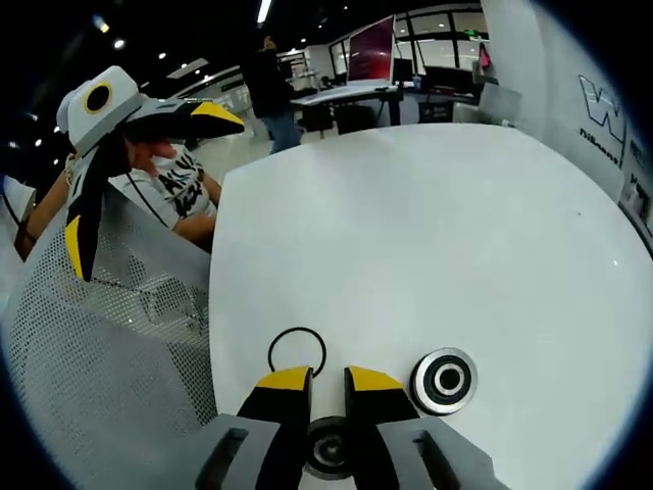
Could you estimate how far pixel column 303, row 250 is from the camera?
around 0.213 m
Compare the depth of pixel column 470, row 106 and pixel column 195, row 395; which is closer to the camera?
pixel column 195, row 395
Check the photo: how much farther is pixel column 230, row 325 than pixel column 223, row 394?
around 0.041 m
